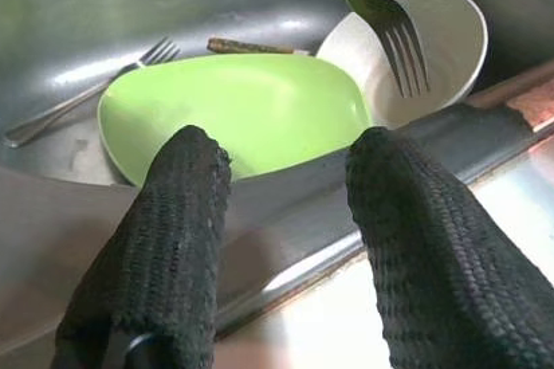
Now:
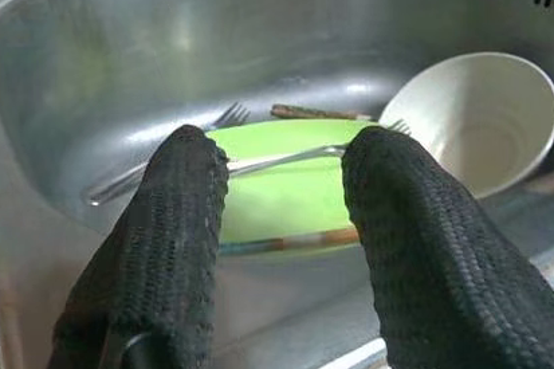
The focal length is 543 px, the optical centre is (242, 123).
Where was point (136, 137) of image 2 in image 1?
[59, 76]
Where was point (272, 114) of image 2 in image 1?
[209, 49]
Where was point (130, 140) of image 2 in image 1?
[53, 78]
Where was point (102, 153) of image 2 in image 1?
[20, 91]
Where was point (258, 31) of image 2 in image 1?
out of view
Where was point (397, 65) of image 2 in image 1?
out of view
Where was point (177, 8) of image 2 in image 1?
out of view
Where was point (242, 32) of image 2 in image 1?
out of view
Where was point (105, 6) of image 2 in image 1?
out of view
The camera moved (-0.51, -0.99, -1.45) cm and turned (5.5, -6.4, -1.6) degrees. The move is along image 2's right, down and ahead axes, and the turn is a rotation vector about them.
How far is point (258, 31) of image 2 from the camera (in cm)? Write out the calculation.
Match in image 1: out of view, so can't triangulate
Depth by eye ≈ 54.9 cm
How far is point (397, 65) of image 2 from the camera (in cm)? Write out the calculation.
Match in image 1: out of view, so can't triangulate
Depth by eye ≈ 60.2 cm
